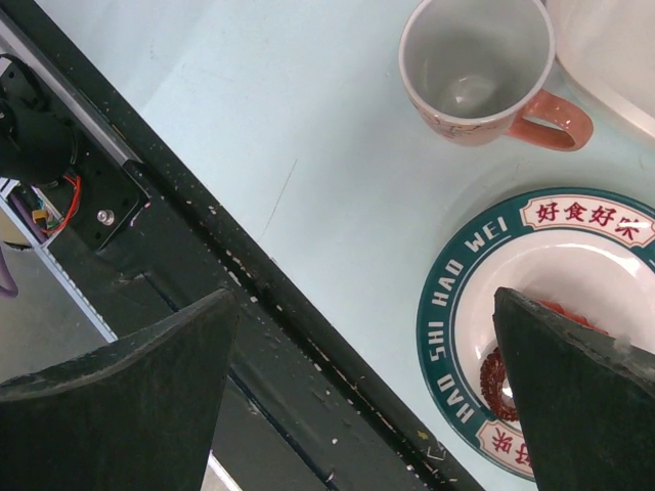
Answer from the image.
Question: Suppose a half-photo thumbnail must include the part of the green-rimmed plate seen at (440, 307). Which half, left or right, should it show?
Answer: Right

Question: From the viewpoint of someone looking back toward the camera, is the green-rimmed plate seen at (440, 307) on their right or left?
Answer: Left

